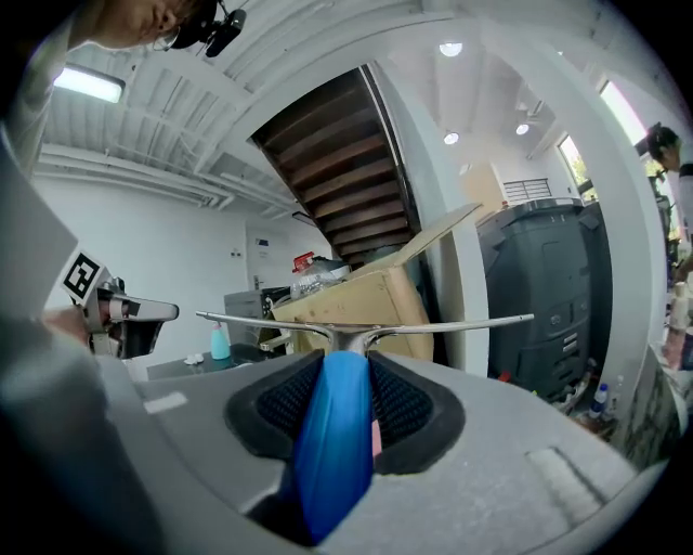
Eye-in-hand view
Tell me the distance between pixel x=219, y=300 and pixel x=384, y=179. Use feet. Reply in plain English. About 8.9 ft.
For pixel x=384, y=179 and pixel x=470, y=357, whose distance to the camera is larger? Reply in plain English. Pixel x=384, y=179 is further.
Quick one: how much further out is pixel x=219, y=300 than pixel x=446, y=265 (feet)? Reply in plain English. About 3.9 ft further away.
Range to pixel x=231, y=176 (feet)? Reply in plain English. Pixel x=231, y=176 sits about 5.2 ft away.
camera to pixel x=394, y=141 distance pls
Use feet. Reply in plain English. I'd estimate 5.0 ft.
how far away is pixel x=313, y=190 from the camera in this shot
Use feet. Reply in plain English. Maybe 6.2 ft.
